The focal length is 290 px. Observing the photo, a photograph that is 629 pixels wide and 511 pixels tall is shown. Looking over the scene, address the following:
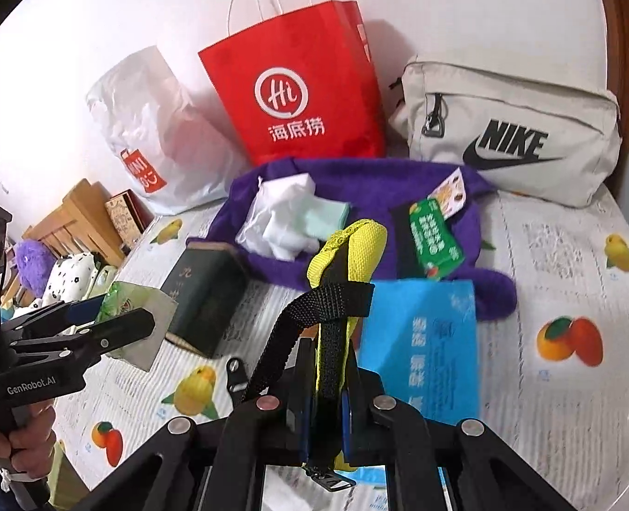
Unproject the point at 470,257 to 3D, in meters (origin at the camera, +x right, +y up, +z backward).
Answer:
(0.146, 0.000, -0.238)

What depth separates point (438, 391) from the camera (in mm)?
152

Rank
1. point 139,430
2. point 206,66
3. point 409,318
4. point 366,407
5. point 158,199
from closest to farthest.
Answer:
point 366,407 → point 409,318 → point 139,430 → point 206,66 → point 158,199

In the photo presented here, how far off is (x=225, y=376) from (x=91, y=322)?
15.0 cm

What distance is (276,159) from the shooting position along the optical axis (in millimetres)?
473

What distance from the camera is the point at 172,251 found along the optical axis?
1.502ft

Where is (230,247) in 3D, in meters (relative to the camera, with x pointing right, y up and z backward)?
(-0.096, 0.010, -0.316)

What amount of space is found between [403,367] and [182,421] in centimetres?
14.7

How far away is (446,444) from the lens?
5.7 cm

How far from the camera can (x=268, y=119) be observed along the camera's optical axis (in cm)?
41.4

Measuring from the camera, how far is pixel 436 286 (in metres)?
0.203

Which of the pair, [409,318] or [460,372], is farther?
[409,318]

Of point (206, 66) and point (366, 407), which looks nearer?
point (366, 407)

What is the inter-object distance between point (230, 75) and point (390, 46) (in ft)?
0.866

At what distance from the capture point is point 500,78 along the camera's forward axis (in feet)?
0.835

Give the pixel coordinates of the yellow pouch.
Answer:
(352, 247)

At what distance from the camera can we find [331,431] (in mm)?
83

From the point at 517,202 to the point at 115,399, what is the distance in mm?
606
